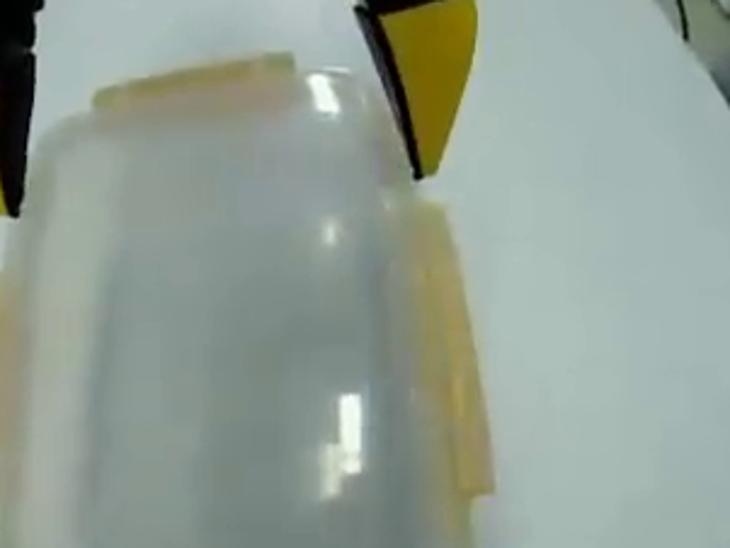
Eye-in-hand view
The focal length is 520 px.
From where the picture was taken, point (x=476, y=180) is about 209 mm away.
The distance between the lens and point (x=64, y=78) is 244 mm.
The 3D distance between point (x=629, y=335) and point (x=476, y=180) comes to 86 mm.
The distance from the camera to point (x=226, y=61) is 238 mm.
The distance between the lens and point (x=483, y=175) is 211 mm.
